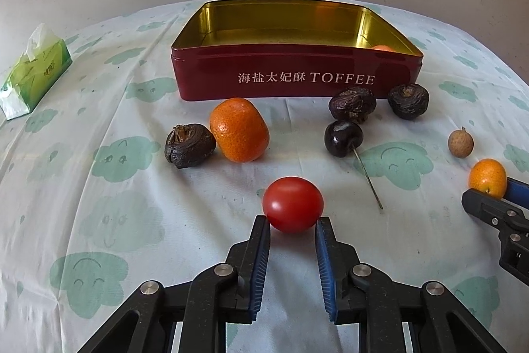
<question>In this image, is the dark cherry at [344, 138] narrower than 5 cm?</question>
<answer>yes</answer>
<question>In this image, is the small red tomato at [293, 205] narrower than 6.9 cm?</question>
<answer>yes</answer>
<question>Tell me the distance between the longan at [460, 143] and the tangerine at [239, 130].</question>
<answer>Just about 17.7 cm.</answer>
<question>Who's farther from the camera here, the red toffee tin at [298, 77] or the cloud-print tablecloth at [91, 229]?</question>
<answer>Looks like the red toffee tin.</answer>
